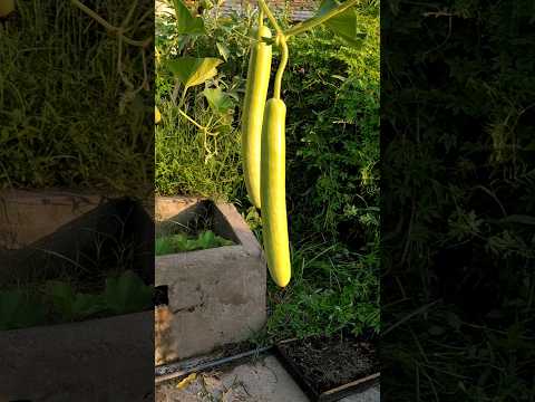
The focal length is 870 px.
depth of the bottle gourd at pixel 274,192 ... 2.309 metres
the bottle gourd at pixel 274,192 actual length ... 0.490 metres
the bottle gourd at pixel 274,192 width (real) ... 0.059 metres
